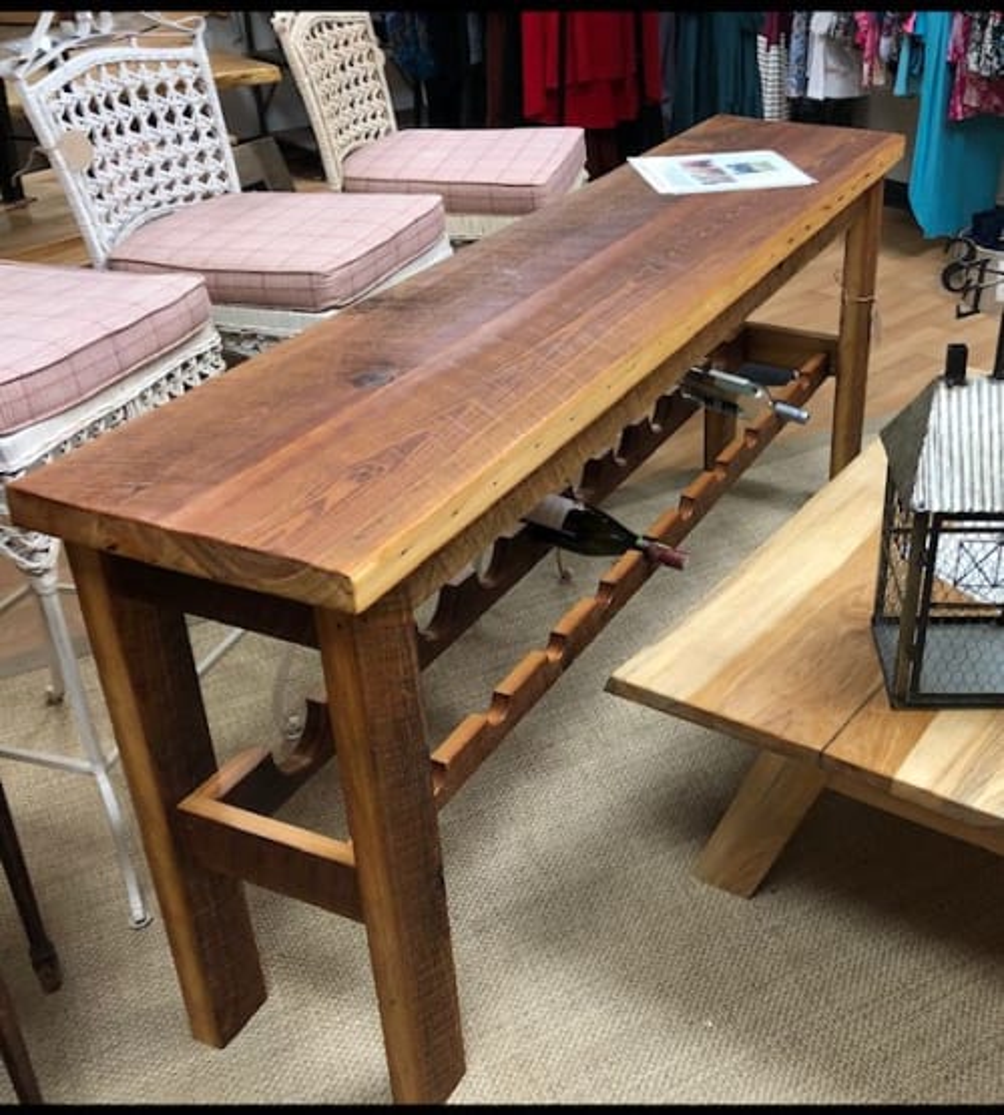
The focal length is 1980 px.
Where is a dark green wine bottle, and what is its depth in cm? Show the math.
Pixel: (593, 531)
Opposite edges: (527, 513), (685, 559)
Apparent size = √((685 − 527)² + (559 − 513)²) = 165 px
True size ≈ 24.9 cm
Depth = focal length × true size / apparent size = 1980 × 24.9 / 165 = 298.8 cm
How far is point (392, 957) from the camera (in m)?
2.382
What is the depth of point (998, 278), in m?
4.539
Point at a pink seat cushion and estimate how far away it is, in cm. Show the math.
Pixel: (286, 244)
Opposite edges: (109, 260), (442, 232)
Apparent size = √((442 − 109)² + (260 − 232)²) = 334 px
True size ≈ 51.6 cm
Depth = focal length × true size / apparent size = 1980 × 51.6 / 334 = 305.9 cm
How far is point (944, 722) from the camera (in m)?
2.450
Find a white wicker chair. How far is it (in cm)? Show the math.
Pixel: (416, 153)
Opposite edges: (272, 21), (549, 201)
Apparent size = √((549 − 272)² + (201 − 21)²) = 330 px
True size ≈ 59.8 cm
Depth = focal length × true size / apparent size = 1980 × 59.8 / 330 = 358.8 cm
